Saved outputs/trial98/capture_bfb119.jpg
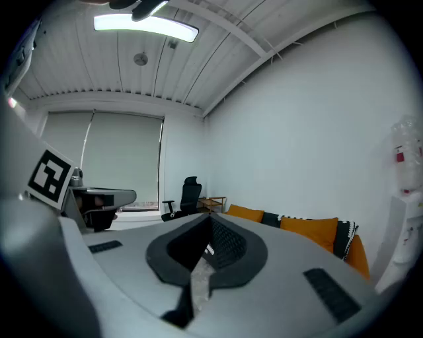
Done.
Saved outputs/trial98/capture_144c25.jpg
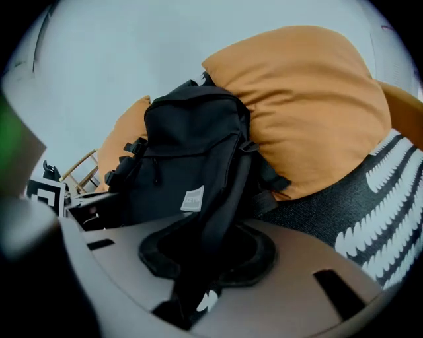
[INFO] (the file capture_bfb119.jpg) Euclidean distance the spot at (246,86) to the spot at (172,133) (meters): 1.71
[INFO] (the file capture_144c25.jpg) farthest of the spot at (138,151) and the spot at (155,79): spot at (155,79)
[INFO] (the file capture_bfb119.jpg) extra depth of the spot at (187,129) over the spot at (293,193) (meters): 1.38
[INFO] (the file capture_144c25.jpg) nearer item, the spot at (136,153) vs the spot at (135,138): spot at (136,153)
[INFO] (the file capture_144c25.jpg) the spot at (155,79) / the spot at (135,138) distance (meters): 0.26
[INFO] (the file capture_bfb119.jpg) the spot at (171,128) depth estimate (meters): 2.03
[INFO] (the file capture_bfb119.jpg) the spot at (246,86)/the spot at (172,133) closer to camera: spot at (246,86)
